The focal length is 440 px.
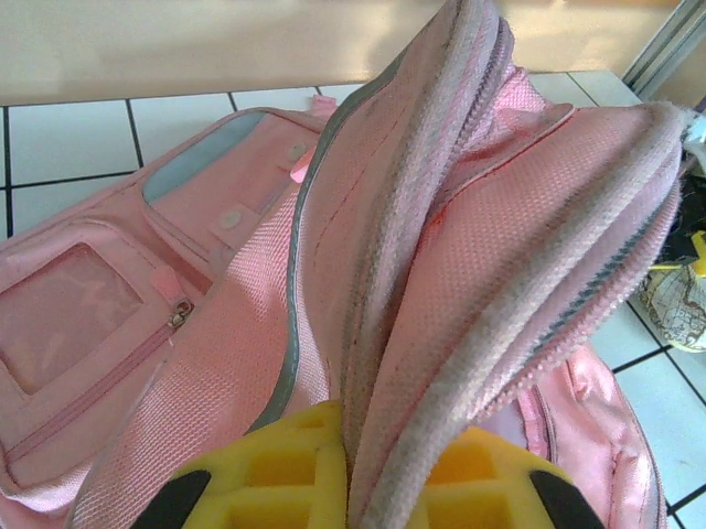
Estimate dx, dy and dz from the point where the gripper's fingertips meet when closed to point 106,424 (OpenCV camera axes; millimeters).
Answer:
(-141, 56, 154)

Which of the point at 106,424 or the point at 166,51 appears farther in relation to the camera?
the point at 166,51

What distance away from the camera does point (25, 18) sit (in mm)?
349

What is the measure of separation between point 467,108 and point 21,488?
27.9 centimetres

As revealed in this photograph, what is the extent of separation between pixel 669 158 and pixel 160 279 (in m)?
0.301

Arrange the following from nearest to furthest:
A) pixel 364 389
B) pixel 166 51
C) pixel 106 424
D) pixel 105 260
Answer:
pixel 364 389
pixel 106 424
pixel 105 260
pixel 166 51

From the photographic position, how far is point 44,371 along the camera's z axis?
267 millimetres

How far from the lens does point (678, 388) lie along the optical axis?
0.379m

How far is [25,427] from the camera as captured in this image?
0.244 m

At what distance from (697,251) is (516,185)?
14.86 inches

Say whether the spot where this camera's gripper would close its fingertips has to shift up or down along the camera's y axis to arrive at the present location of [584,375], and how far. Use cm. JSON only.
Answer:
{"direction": "down", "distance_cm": 3.6}

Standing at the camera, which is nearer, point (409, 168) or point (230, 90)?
point (409, 168)

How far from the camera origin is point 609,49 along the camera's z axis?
0.641 m

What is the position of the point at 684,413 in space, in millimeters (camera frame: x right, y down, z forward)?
(282, 124, 365)

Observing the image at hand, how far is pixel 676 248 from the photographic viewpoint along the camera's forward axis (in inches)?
13.70

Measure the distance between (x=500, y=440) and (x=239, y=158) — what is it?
0.344 m

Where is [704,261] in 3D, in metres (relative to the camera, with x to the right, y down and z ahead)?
(0.291, -0.004, 0.356)

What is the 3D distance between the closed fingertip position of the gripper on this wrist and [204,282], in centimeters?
24.2

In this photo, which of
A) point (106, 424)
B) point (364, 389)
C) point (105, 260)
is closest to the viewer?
point (364, 389)

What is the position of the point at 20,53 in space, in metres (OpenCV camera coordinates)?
(-0.280, -0.181, 0.367)

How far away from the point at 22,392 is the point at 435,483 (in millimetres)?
286

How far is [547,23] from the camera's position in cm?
55.7

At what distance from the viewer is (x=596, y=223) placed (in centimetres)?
5.9

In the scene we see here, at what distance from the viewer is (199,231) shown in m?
0.325

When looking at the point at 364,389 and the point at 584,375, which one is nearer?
the point at 364,389

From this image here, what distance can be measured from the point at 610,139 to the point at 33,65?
47.0 cm

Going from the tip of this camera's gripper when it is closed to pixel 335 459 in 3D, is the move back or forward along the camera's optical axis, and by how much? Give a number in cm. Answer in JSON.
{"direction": "back", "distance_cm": 2.5}
